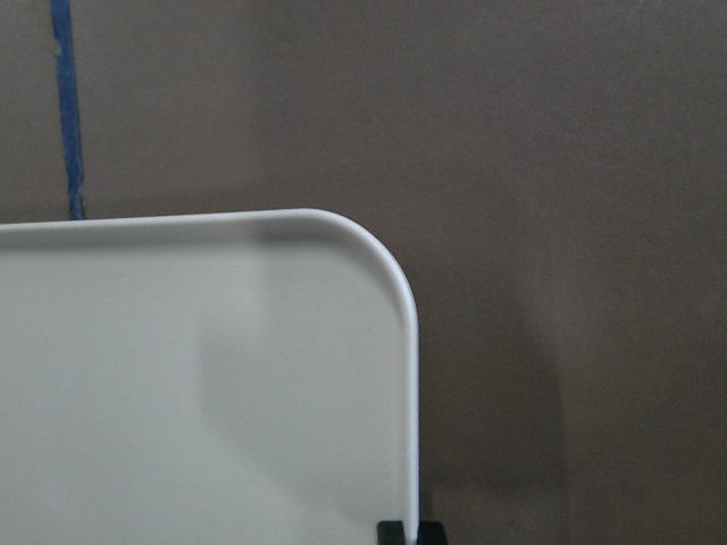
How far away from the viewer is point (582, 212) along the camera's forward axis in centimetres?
15.5

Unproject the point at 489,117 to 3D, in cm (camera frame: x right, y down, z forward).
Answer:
(3.8, -4.7, 16.2)

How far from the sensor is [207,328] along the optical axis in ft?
0.639

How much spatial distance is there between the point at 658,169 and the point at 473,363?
7.8cm

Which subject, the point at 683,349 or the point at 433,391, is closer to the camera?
the point at 683,349

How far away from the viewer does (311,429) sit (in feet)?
0.595

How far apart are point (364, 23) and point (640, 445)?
0.157 meters

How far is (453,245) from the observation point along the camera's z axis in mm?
167

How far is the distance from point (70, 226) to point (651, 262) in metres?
0.204

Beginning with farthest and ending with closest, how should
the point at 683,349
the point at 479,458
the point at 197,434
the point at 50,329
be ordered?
the point at 50,329 > the point at 197,434 > the point at 479,458 > the point at 683,349

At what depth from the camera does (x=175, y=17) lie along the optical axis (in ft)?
0.651

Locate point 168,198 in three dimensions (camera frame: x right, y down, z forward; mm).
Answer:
(-76, -28, 204)

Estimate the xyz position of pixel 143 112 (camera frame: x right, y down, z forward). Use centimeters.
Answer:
(-8.7, -6.2, 20.6)

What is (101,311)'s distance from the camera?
8.25 inches

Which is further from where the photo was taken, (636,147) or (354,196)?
(354,196)

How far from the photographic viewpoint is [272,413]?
0.186m

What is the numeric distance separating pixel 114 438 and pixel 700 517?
8.00 inches

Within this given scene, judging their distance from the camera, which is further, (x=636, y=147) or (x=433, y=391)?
(x=433, y=391)

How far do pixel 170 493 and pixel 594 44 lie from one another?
0.210 m

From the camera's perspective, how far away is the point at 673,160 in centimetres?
14.7

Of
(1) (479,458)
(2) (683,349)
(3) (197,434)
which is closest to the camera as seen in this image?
(2) (683,349)

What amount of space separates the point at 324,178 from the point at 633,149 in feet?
0.315

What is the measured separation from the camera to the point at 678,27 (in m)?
0.144
